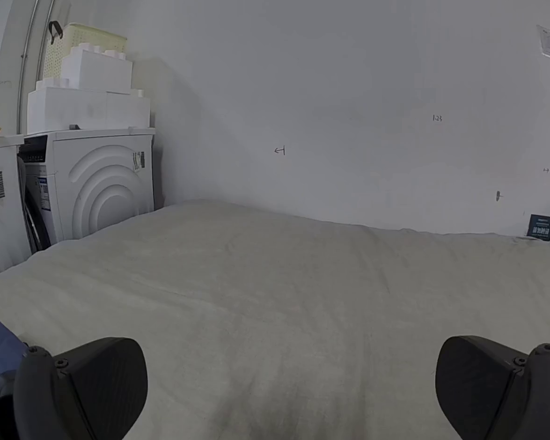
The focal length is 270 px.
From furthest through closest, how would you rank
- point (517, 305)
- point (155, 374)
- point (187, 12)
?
point (187, 12)
point (517, 305)
point (155, 374)

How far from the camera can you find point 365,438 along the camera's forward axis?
222mm

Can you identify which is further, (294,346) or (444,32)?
(444,32)

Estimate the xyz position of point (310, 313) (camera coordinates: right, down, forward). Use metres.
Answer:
(0.062, 0.168, 0.455)

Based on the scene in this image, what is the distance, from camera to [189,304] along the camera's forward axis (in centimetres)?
46.0

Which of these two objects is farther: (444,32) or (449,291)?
(444,32)

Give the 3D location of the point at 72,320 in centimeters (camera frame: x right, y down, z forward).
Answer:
(-35.5, 17.8, 35.8)

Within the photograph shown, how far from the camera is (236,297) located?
493 mm

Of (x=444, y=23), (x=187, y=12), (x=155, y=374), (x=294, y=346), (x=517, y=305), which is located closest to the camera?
(x=155, y=374)

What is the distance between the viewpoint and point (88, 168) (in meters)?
0.80

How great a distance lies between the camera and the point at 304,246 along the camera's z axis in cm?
75.4

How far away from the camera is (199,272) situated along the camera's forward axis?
57.3cm

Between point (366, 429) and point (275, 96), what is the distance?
1.12 metres

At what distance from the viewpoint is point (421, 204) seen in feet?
3.25

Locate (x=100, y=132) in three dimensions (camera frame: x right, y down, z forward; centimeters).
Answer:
(-65.5, -31.6, 82.1)

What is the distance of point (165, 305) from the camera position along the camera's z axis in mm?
447

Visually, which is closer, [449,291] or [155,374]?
[155,374]

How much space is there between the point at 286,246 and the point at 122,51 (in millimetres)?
1268

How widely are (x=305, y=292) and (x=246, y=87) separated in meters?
0.93

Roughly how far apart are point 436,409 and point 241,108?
3.879 ft

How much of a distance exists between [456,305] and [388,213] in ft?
2.05

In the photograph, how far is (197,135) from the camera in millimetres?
1188

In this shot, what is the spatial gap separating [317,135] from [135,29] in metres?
1.22
